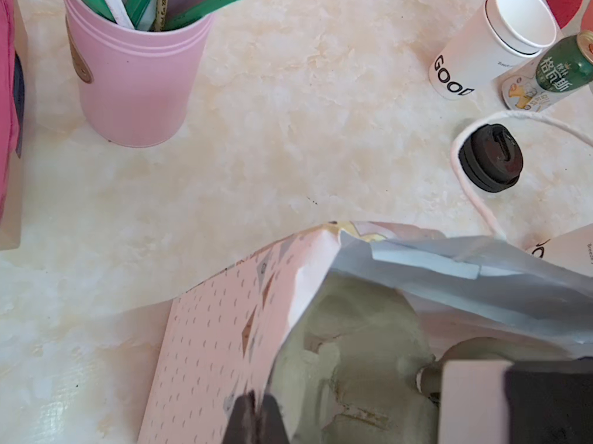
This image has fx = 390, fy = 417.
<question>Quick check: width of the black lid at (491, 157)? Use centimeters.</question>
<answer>Best guess: 8.5 centimeters.</answer>
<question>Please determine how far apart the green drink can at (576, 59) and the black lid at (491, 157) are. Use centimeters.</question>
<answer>roughly 15.6 centimeters</answer>
